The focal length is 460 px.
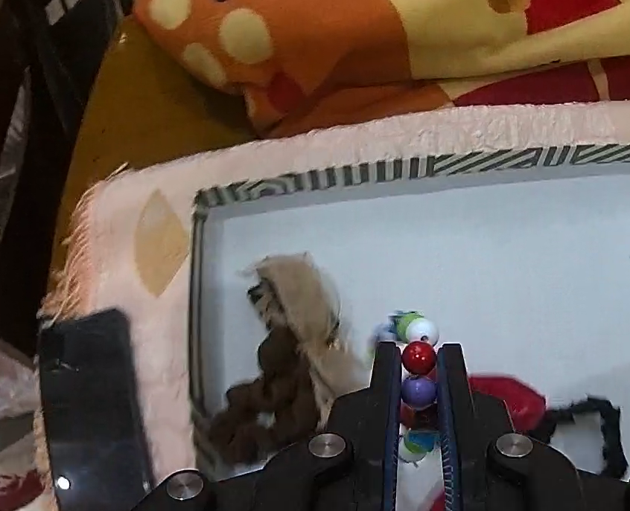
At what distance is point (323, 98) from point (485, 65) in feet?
0.372

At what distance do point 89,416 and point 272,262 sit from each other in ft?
0.494

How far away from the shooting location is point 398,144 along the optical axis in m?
0.284

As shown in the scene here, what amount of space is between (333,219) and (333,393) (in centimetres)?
11.8

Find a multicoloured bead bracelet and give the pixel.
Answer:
(419, 356)

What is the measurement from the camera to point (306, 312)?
237 millimetres

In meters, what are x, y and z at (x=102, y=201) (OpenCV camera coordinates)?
(-0.152, -0.037, 0.299)

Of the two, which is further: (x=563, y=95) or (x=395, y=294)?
(x=563, y=95)

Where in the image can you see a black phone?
(96,418)

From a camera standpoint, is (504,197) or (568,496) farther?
(504,197)

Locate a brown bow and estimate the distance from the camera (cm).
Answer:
(290, 336), 23.2 cm

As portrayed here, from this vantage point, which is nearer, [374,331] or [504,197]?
[374,331]

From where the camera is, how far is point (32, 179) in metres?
0.442

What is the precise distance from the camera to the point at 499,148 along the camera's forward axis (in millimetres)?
280

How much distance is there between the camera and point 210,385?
23.8cm

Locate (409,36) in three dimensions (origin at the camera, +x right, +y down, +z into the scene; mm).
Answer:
(52, -132, 248)

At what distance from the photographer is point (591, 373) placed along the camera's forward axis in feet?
0.731

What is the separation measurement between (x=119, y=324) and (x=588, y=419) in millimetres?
284

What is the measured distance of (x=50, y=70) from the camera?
519 millimetres

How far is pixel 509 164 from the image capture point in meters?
0.267
